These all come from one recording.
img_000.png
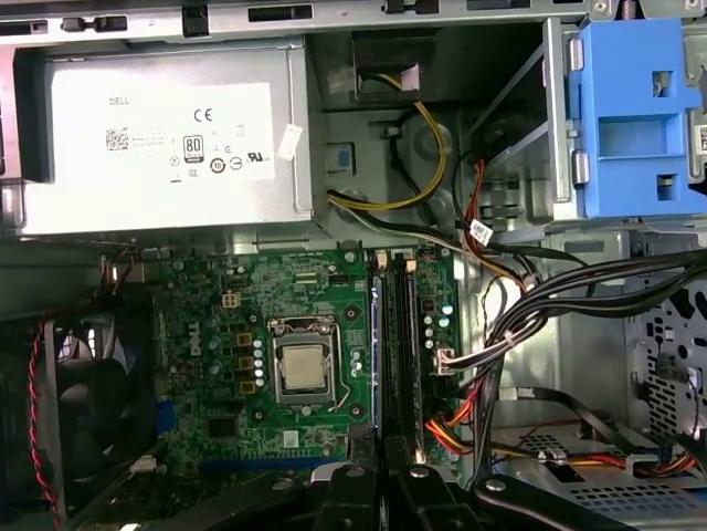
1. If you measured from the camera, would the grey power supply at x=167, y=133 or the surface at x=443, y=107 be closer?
The grey power supply at x=167, y=133
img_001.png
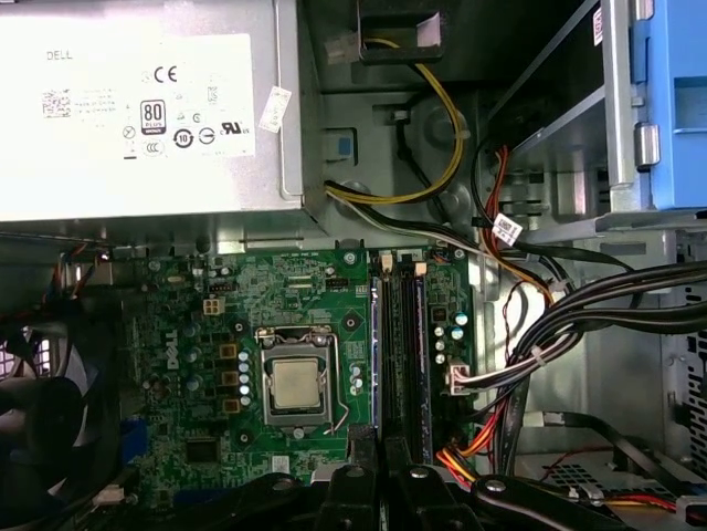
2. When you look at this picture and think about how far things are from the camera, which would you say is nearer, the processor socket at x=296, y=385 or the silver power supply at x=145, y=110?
The silver power supply
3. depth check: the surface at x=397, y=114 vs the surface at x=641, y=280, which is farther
The surface at x=397, y=114
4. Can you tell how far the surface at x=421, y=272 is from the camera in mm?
Around 275 millimetres
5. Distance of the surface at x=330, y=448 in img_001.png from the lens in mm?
Around 292 millimetres
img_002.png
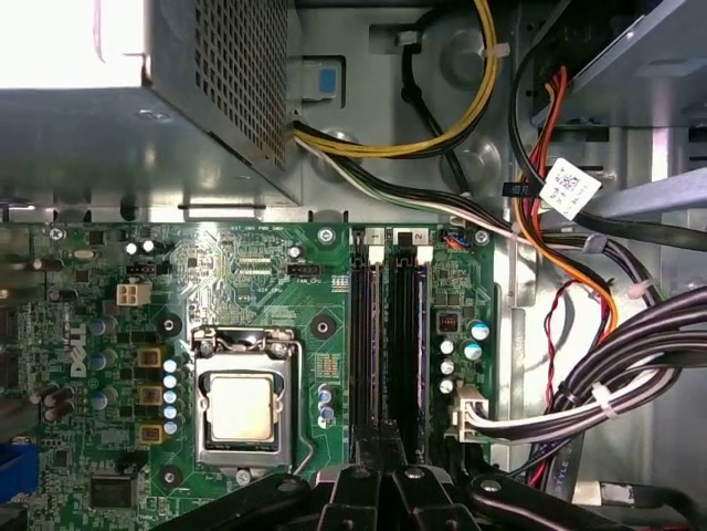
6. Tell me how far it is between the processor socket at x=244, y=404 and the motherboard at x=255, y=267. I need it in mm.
Around 64 millimetres
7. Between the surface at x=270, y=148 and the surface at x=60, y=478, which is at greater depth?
The surface at x=60, y=478
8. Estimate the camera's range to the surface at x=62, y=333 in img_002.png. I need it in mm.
Around 213 millimetres
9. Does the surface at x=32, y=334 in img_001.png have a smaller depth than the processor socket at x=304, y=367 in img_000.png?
Yes
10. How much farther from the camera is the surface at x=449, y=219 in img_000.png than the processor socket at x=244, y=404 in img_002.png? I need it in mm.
135 millimetres
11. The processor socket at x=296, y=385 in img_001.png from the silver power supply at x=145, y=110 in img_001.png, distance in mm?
Around 191 millimetres
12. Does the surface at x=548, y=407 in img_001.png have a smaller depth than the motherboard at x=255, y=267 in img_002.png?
No
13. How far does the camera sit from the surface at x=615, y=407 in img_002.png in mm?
Around 137 millimetres
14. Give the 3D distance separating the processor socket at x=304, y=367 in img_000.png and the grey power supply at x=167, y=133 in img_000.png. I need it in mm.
Around 196 millimetres
